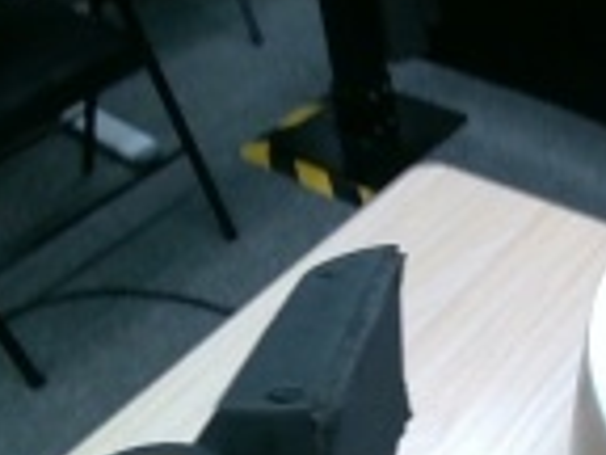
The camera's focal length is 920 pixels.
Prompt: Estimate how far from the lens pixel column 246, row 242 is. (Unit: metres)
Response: 1.8 metres from the camera.

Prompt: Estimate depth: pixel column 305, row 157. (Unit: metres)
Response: Roughly 1.9 metres.

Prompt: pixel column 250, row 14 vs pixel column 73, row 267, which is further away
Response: Pixel column 250, row 14 is deeper.

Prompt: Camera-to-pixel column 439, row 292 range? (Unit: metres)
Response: Looks like 0.7 metres.

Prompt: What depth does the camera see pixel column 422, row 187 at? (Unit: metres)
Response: 0.8 metres from the camera.

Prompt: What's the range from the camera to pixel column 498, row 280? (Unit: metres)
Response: 0.6 metres, roughly.

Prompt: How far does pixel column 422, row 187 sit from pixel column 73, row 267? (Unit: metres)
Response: 1.2 metres or so.

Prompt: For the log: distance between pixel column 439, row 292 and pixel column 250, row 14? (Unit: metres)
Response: About 1.8 metres, straight-line.

